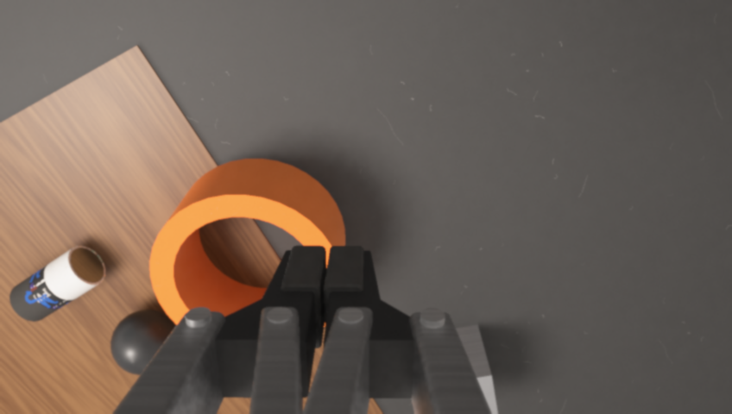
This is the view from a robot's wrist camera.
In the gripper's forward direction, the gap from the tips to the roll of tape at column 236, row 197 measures 13.2 cm.
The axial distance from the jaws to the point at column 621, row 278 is 18.6 cm.
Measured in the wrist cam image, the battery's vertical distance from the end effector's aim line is 9.8 cm down.
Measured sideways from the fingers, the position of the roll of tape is 5.5 cm left.
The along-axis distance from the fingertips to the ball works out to 15.2 cm.
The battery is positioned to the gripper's left.
